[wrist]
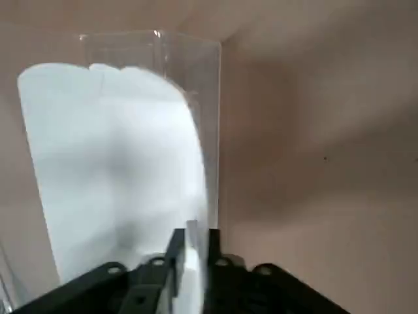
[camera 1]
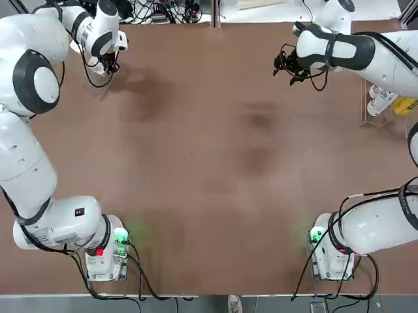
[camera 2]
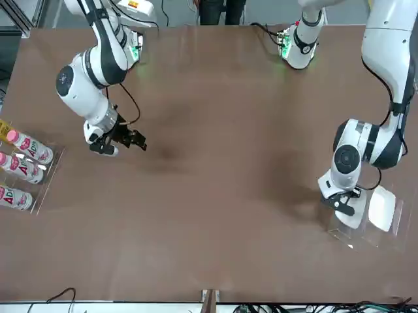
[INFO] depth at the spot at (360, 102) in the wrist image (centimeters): 17.8
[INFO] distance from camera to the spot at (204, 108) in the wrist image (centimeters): 22.6
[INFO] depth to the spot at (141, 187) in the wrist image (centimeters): 15.8
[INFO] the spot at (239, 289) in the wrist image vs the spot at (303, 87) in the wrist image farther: spot at (303, 87) in the wrist image
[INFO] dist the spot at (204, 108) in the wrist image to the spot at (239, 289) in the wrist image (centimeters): 16.6
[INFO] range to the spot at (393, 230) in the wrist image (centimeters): 19.3
